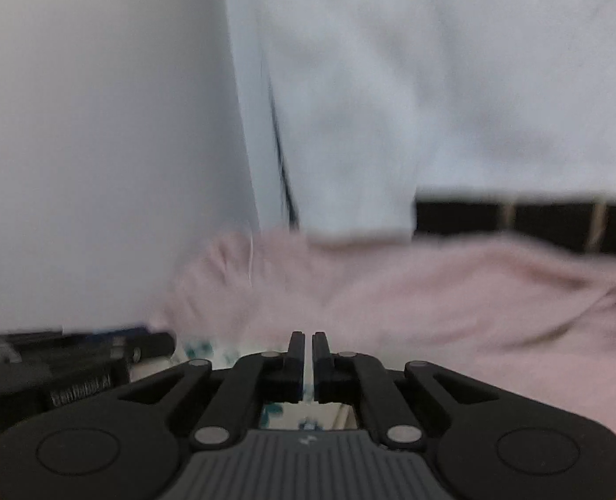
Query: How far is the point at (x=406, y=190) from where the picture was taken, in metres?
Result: 0.295
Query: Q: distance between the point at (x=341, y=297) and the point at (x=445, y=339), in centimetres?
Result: 11.0
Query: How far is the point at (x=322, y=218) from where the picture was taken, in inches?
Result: 13.4
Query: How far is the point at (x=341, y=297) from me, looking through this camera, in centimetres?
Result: 31.6
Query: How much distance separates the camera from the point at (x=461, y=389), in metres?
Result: 0.073
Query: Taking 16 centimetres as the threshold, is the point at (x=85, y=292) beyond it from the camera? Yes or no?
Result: Yes
